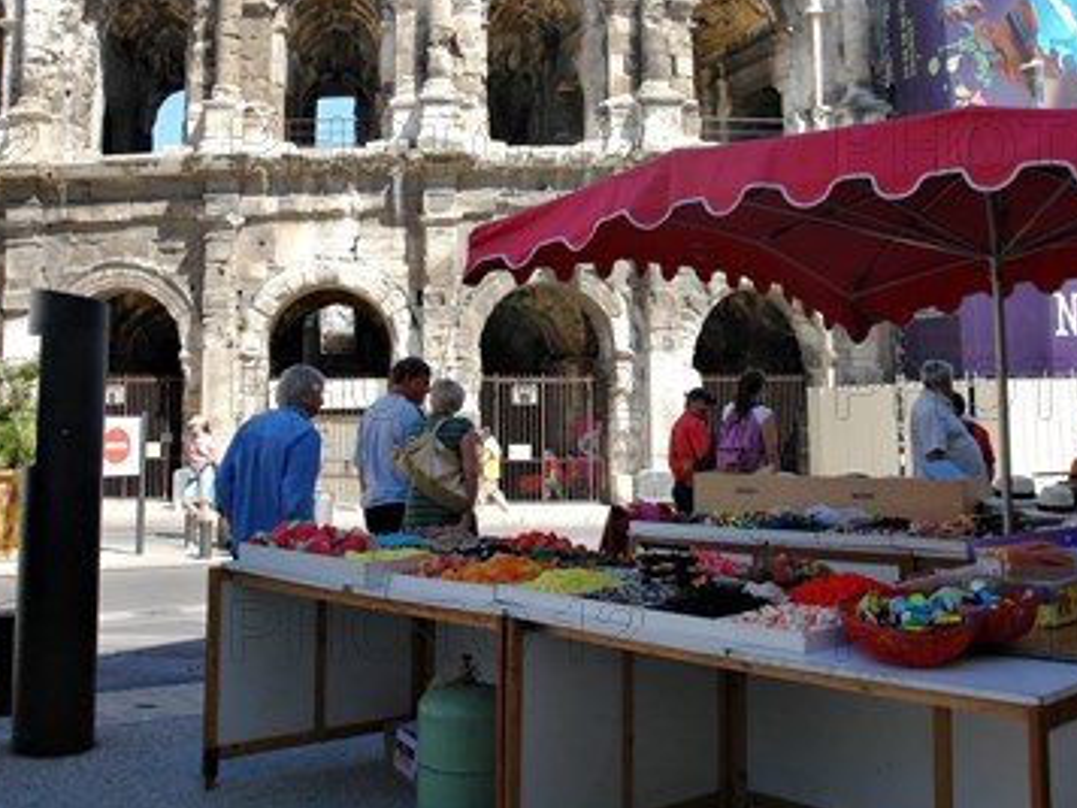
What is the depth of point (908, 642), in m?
3.31
